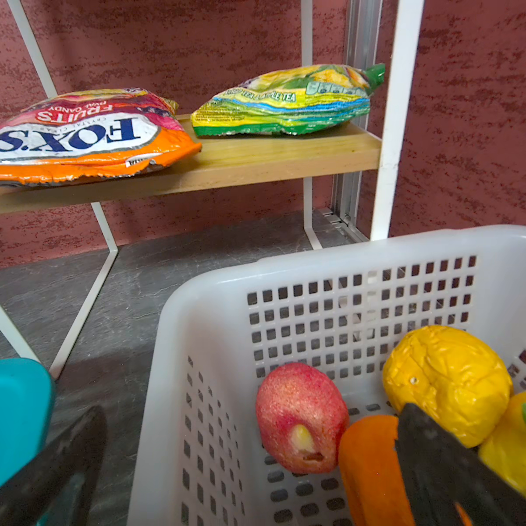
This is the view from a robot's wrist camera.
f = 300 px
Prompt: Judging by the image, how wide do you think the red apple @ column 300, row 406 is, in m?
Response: Approximately 0.053 m.

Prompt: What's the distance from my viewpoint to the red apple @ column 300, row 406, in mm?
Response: 166 mm, roughly.

